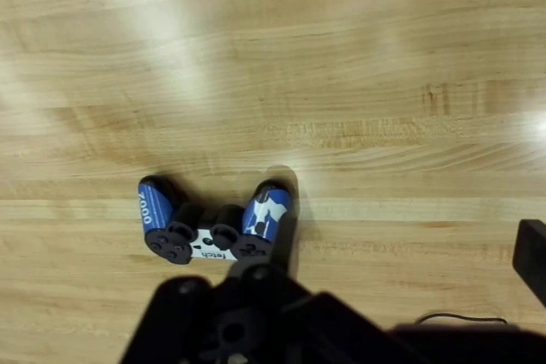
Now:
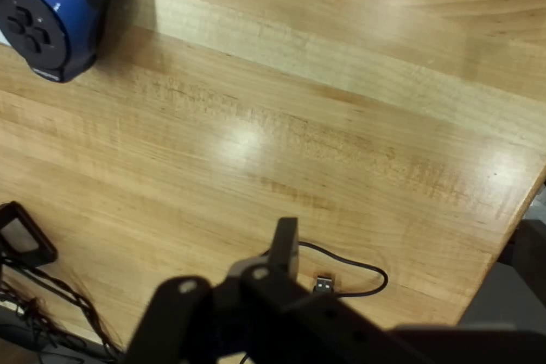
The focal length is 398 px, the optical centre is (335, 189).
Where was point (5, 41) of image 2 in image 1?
[234, 258]
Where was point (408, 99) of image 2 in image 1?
[486, 215]
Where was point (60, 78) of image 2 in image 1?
hidden
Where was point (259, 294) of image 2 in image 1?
on the gripper
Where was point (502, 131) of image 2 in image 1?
out of view
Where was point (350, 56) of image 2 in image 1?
[441, 203]
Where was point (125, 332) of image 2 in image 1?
out of view
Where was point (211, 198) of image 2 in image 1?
[367, 301]
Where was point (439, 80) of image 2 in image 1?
[503, 201]
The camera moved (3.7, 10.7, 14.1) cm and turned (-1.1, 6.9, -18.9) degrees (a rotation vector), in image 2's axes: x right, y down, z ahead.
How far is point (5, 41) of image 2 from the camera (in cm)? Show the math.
Same point in image 1: (234, 258)
Lens distortion: small
Corrected for the turn = (234, 258) rotated by (1.1, -6.9, 18.9) degrees = (166, 207)
Parallax in y = 207 - 41 = 166 px
Pixels from centre = 207 - 189 = 18 px
Depth = (focal length · move down - pixels from centre · move ahead) / parallax = (398 · 10.7 - 18 · 14.1) / 166 = (4258.6 - 253.8) / 166 = 4004.8 / 166 = 24.1 cm
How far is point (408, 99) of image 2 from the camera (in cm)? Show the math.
Same point in image 1: (486, 215)
Lens distortion: small
Corrected for the turn = (486, 215) rotated by (1.1, -6.9, 18.9) degrees = (419, 245)
Parallax in y = 245 - 99 = 146 px
Pixels from centre = 245 - 189 = 56 px
Depth = (focal length · move down - pixels from centre · move ahead) / parallax = (398 · 10.7 - 56 · 14.1) / 146 = (4258.6 - 789.6) / 146 = 3469 / 146 = 23.8 cm
